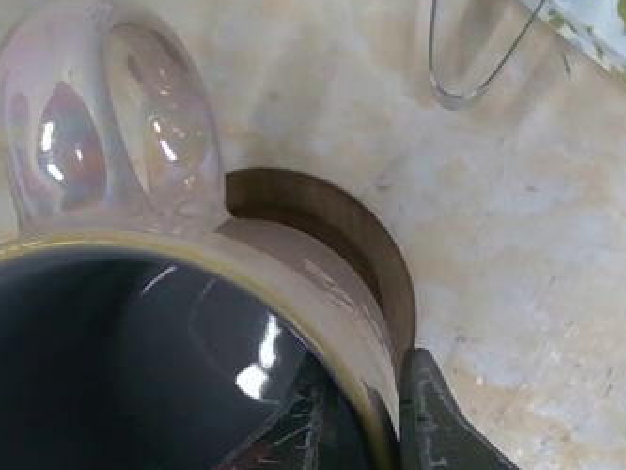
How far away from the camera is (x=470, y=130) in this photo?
0.804 feet

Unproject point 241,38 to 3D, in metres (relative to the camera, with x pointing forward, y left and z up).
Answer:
(0.248, 0.021, 0.058)

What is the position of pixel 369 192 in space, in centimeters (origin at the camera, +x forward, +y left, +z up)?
(24.7, -1.8, 1.3)

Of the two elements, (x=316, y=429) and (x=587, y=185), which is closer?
(x=316, y=429)

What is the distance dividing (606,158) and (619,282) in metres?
0.039

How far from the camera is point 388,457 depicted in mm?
111

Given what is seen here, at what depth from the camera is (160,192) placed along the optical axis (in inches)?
5.66

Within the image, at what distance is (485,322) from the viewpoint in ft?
0.810

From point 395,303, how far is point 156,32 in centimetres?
12.0

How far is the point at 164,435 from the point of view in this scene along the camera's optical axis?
18.7cm

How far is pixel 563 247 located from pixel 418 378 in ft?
0.450

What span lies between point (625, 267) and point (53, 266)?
0.178 m

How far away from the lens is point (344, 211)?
24.5cm

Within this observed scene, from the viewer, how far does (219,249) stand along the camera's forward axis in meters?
0.120

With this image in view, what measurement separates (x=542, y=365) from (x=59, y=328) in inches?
5.82

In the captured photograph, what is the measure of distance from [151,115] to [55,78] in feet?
0.055

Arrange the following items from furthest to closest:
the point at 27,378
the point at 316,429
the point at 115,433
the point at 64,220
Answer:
the point at 115,433 > the point at 27,378 > the point at 64,220 > the point at 316,429

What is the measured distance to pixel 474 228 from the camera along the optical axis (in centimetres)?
24.6

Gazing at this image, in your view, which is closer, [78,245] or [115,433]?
[78,245]

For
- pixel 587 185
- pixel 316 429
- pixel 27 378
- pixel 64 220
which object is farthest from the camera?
pixel 587 185

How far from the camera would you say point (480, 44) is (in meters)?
0.244

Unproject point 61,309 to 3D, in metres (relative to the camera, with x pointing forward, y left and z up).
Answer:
(0.160, 0.047, -0.014)

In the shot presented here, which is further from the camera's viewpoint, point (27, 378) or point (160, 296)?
point (160, 296)
